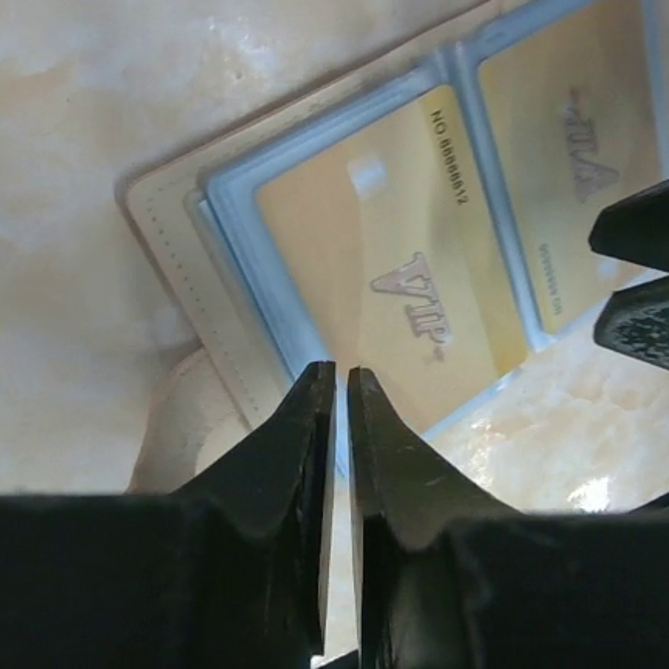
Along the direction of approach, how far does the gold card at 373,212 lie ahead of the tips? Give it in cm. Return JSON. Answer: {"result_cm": 3.6}
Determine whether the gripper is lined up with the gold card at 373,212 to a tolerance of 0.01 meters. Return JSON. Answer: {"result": false}
